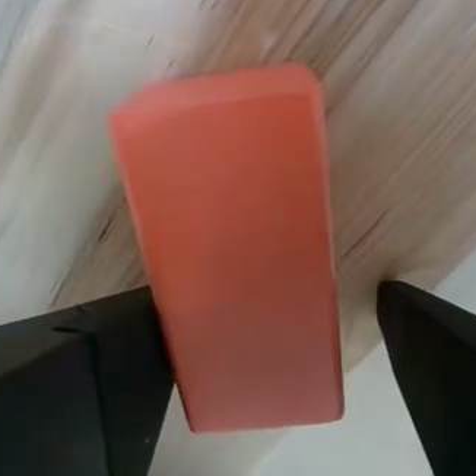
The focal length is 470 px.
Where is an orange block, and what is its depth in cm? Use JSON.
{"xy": [218, 135], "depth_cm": 7.1}
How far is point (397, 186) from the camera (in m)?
0.106
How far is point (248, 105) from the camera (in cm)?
7.0
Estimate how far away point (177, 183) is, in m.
0.074
